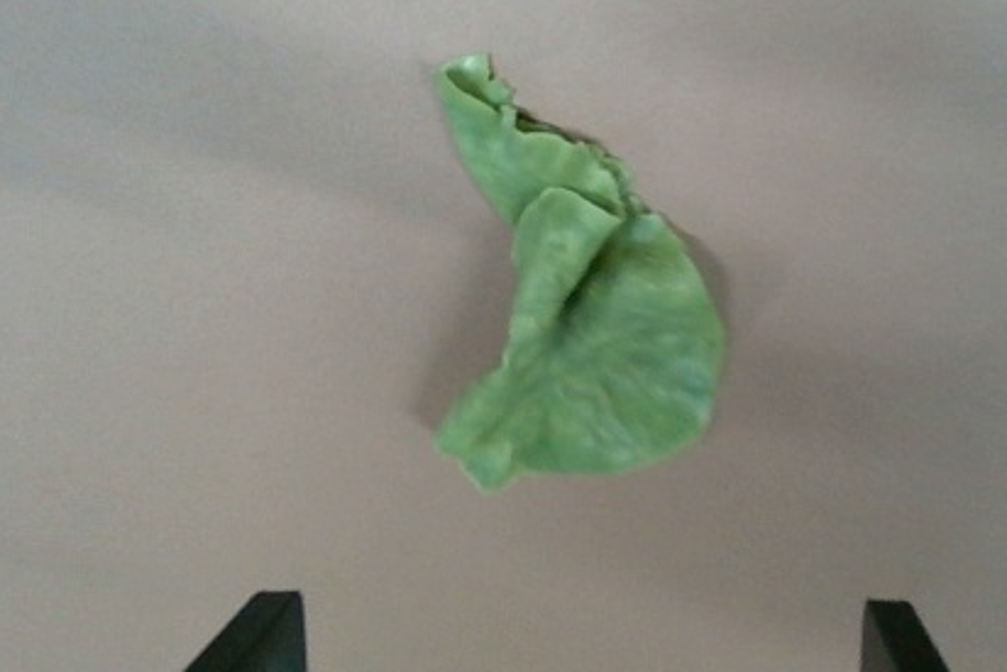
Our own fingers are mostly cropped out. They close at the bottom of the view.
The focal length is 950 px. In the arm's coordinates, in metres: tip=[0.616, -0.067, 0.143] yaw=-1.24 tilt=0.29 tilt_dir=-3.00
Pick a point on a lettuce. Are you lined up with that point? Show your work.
Lettuce: pixel (578, 306)
Going straight down, the gripper lands at: (636, 323)
Offset right in the picture ≈ -0.018 m
Offset up in the picture ≈ 0.005 m
Picture right, in the arm's axes = (cos(yaw), sin(yaw)) = (cos(-1.24), sin(-1.24)) = (0.325, -0.946)
Picture up, in the arm's axes = (-sin(yaw), cos(yaw)) = (0.946, 0.325)
Move = offset right × picture right + offset up × picture up = -0.018 × (0.325, -0.946) + 0.005 × (0.946, 0.325) = (-0.001, 0.019) m
Target = tip + move = (0.616, -0.067) + (-0.001, 0.019) = (0.615, -0.048) m
Distance to move = √((-0.001)² + 0.019²) = 0.019 m
Lined up (within 0.02 m)? 0.019 < 0.02, so yes
